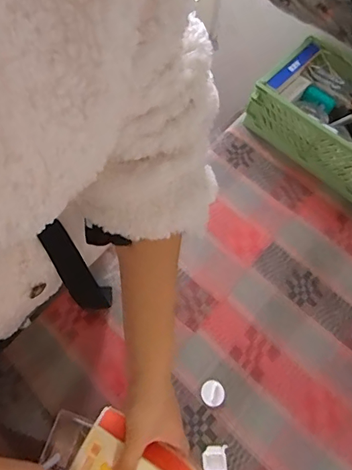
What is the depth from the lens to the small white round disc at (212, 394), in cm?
53.2
